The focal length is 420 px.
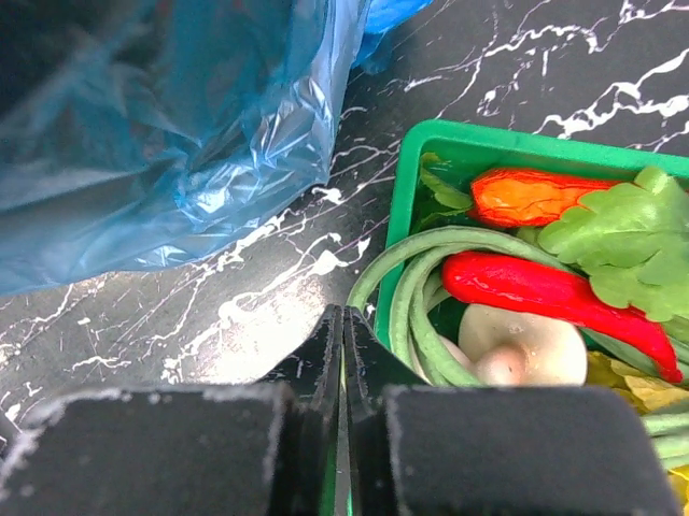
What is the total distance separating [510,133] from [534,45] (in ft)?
0.35

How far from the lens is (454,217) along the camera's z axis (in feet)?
0.88

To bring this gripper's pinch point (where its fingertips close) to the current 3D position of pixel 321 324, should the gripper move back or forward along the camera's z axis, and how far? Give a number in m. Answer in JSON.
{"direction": "back", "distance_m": 0.025}

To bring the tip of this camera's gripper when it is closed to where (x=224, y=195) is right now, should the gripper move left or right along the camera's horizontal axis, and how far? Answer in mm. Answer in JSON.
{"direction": "left", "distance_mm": 30}

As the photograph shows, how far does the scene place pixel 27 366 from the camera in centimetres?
30.6

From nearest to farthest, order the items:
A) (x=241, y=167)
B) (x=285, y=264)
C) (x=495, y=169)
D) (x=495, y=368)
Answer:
(x=241, y=167), (x=495, y=368), (x=495, y=169), (x=285, y=264)

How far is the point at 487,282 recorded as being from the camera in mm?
239

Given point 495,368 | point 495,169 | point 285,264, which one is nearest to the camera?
point 495,368

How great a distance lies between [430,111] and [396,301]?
14.9 centimetres

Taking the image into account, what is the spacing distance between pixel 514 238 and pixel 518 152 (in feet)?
0.16

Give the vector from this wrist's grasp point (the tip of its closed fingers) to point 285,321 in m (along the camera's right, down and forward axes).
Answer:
(-0.043, 0.023, 0.155)

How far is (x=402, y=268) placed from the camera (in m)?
0.24

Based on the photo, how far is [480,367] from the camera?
0.23 meters

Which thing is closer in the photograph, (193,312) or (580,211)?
(580,211)

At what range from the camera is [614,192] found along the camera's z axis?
0.24 metres

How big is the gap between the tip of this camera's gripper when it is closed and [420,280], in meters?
0.10

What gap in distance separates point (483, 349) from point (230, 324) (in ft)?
0.58

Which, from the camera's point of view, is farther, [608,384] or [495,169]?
[608,384]

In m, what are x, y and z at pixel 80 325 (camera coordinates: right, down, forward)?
(-0.196, 0.046, 0.305)

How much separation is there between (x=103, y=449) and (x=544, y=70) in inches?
13.48

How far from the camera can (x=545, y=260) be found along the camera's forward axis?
249 millimetres

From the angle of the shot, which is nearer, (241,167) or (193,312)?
(241,167)

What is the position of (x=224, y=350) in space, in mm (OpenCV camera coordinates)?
(-90, 64, 305)

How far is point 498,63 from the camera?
0.970 feet

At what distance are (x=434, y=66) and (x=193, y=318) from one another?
24.9cm

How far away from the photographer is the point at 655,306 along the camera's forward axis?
0.22 m

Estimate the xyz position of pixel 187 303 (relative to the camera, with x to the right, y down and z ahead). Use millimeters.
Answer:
(-116, 30, 303)
